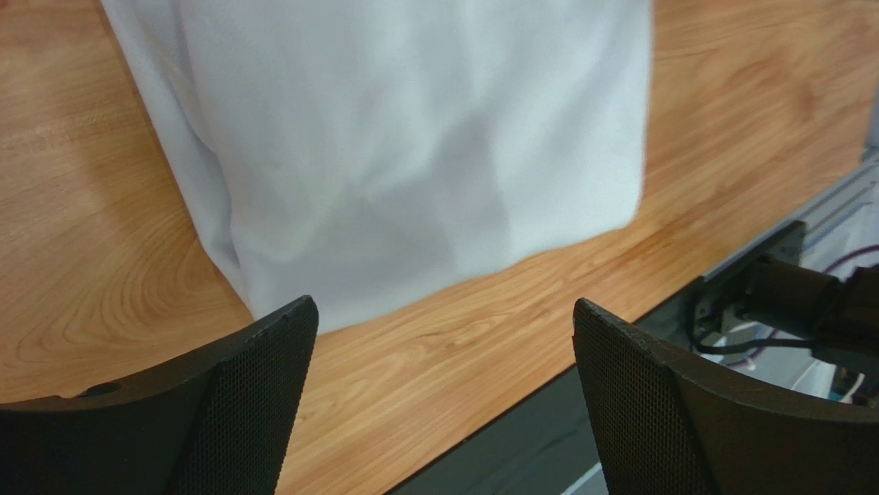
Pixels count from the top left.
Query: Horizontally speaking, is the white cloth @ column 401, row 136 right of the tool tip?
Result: No
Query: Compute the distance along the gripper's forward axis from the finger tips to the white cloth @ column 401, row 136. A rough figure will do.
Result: Roughly 6 cm
